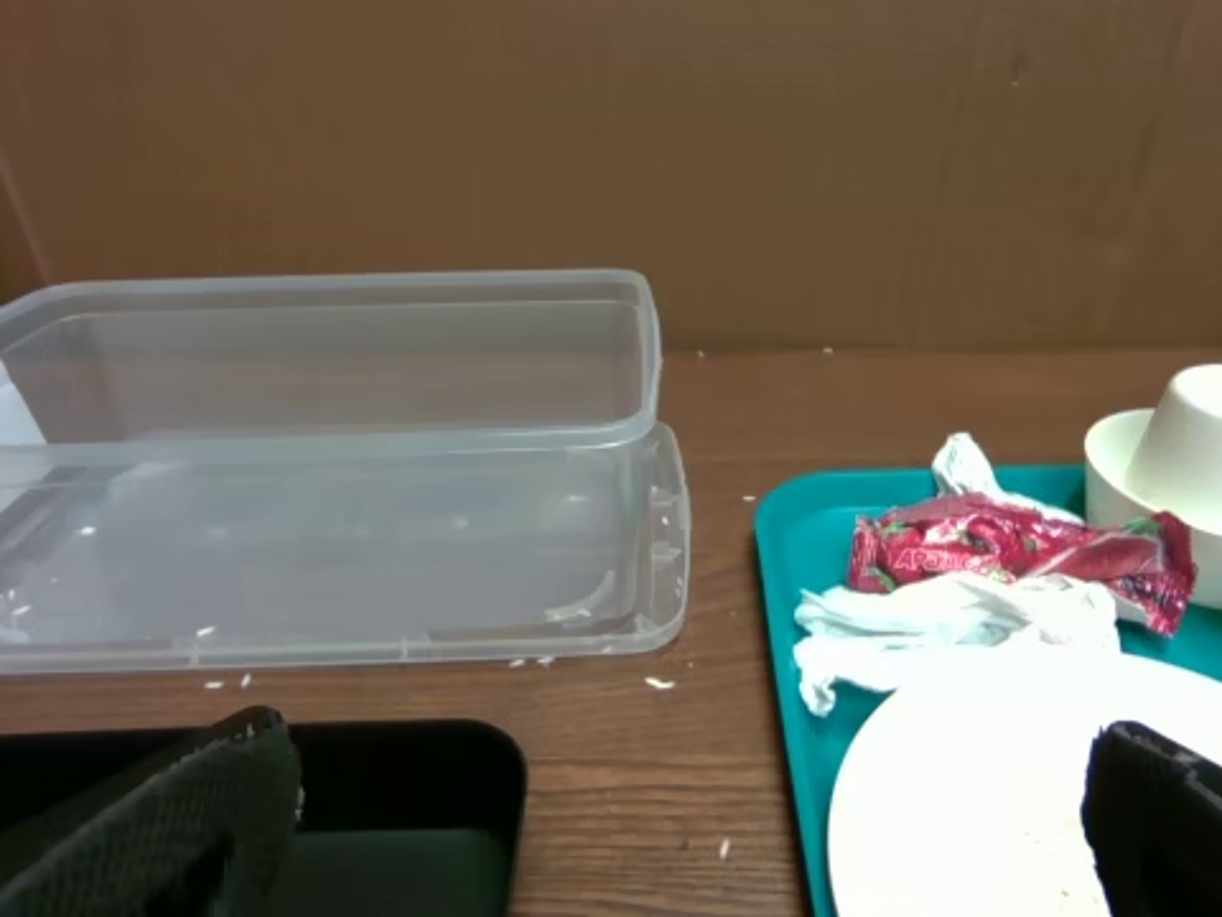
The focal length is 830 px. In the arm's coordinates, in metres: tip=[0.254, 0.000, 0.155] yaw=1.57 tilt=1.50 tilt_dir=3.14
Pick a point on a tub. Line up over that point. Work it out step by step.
Tub: at (286, 459)
Where the gripper would land: below the image
Error right in the image ≈ -0.146 m
Error up in the image ≈ 0.192 m
Image right, in the arm's axes = (cos(yaw), sin(yaw)) = (cos(1.57), sin(1.57)) = (0.001, 1.000)
Image up, in the arm's axes = (-sin(yaw), cos(yaw)) = (-1.000, 0.001)
Move = error right · image right + error up · image up = -0.146 · (0.001, 1.000) + 0.192 · (-1.000, 0.001) = (-0.192, -0.146) m
New position = tip + move = (0.254, 0.000) + (-0.192, -0.146) = (0.062, -0.146) m
Distance to move = √((-0.192)² + (-0.146)²) = 0.241 m
Already lined up (within 0.02 m)? 0.241 ≥ 0.02, so no
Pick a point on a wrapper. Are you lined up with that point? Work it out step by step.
Wrapper: at (996, 551)
Where the gripper would land: below the image
Error right in the image ≈ 0.127 m
Error up in the image ≈ 0.213 m
Image right, in the arm's axes = (cos(yaw), sin(yaw)) = (cos(1.57), sin(1.57)) = (0.001, 1.000)
Image up, in the arm's axes = (-sin(yaw), cos(yaw)) = (-1.000, 0.001)
Move = error right · image right + error up · image up = 0.127 · (0.001, 1.000) + 0.213 · (-1.000, 0.001) = (-0.213, 0.127) m
New position = tip + move = (0.254, 0.000) + (-0.213, 0.127) = (0.041, 0.127) m
Distance to move = √((-0.213)² + 0.127²) = 0.248 m
Lined up (within 0.02 m)? 0.248 ≥ 0.02, so no
